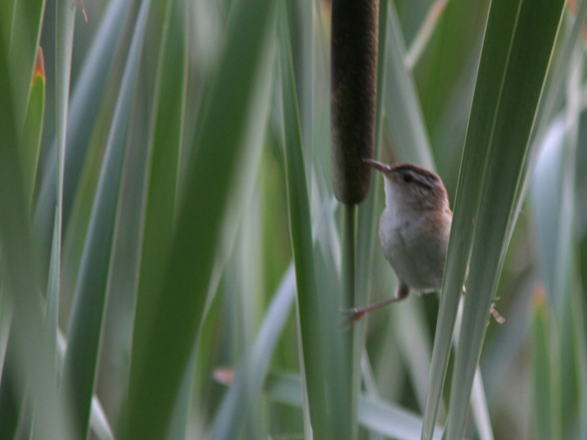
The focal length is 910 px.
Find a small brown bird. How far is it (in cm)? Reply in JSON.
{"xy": [413, 231], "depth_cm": 44.8}
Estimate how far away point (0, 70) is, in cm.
23.3
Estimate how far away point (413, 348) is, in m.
0.444
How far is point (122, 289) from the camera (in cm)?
46.2
